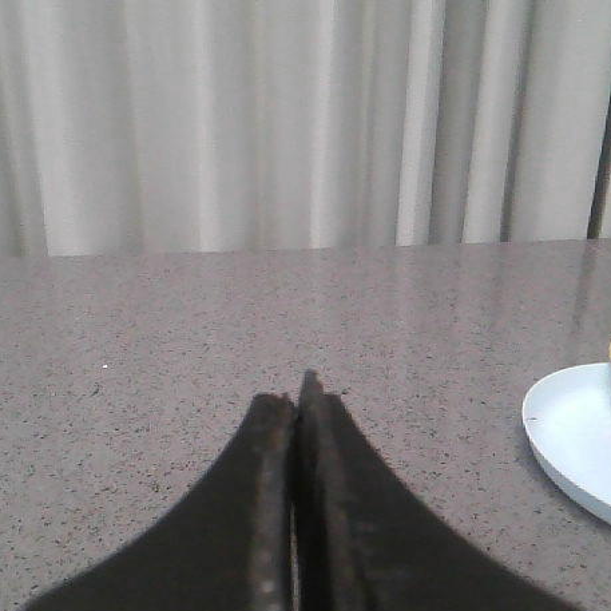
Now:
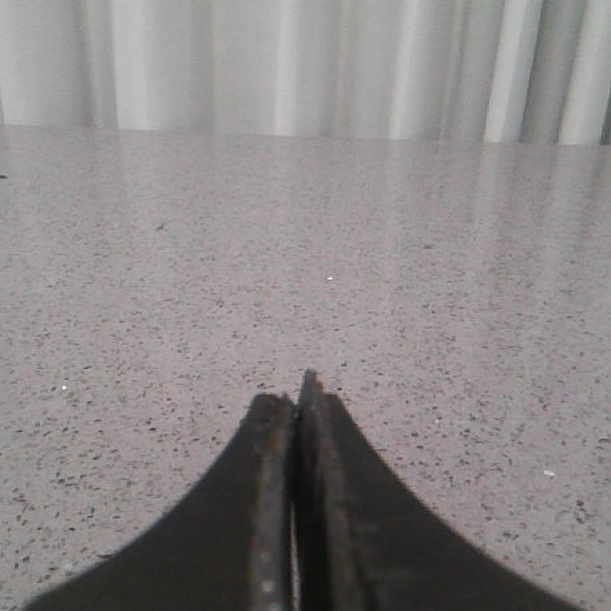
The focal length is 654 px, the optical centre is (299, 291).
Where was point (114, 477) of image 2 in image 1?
out of view
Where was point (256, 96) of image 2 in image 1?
[181, 216]
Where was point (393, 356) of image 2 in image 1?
hidden
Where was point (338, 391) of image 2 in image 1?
hidden
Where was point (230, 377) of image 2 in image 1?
hidden
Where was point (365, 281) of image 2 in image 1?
hidden
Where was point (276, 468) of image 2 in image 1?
on the gripper
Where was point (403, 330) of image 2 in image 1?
hidden
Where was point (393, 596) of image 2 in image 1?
on the gripper
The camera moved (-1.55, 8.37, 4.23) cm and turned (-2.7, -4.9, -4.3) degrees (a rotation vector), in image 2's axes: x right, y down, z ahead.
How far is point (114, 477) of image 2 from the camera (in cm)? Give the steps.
In image 1: out of view, so can't triangulate
Estimated depth ≈ 22.4 cm
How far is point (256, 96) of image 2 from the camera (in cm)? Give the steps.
In image 1: (181, 216)
Lens distortion: small
Without the rotation = (181, 216) rotated by (2.7, 4.9, 4.3) degrees = (244, 179)
Disparity in y = 179 − 96 = 83 px
Pixels from centre = 179 − 291 = -112 px
Depth = (focal length × move down − pixels from centre × move ahead) ÷ disparity = (654 × 8.37 − (-112) × 4.23) ÷ 83 = (5473.98 − (-473.76)) ÷ 83 = 5947.74 ÷ 83 = 71.7 cm
